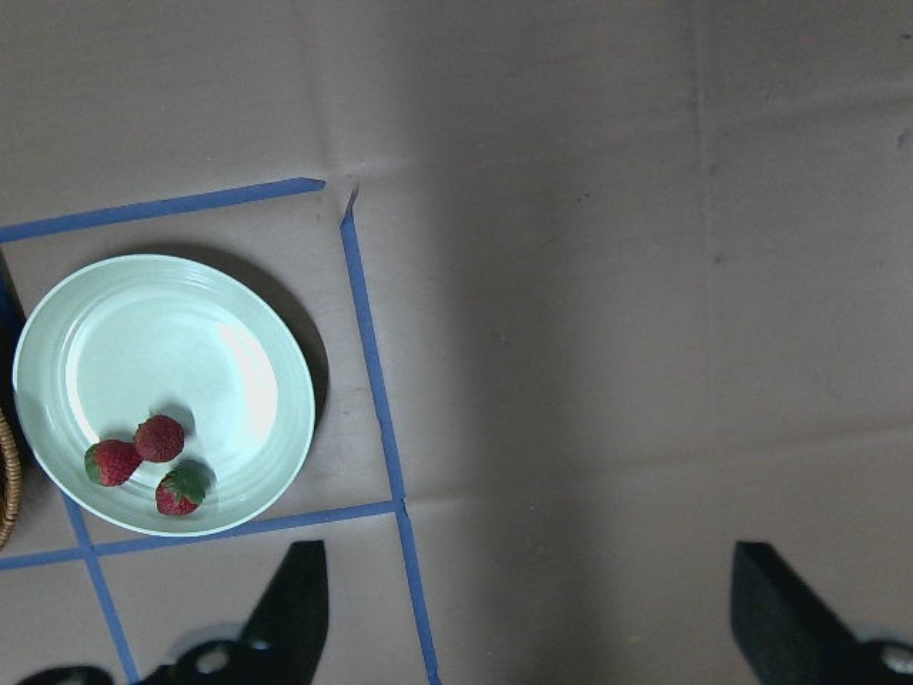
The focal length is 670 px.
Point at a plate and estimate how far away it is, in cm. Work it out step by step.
Location: (156, 344)
Endpoints: (34, 309), (291, 481)
Span in pixels = √((291 - 34)² + (481 - 309)²) = 309 px
Physical span ≈ 19.9 cm
Distance from the camera = focal length × physical span / span in pixels = 670 × 19.9 / 309 = 43.1 cm
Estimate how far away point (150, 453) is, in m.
0.45
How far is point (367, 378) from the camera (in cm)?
47.1
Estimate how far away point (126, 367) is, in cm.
45.8
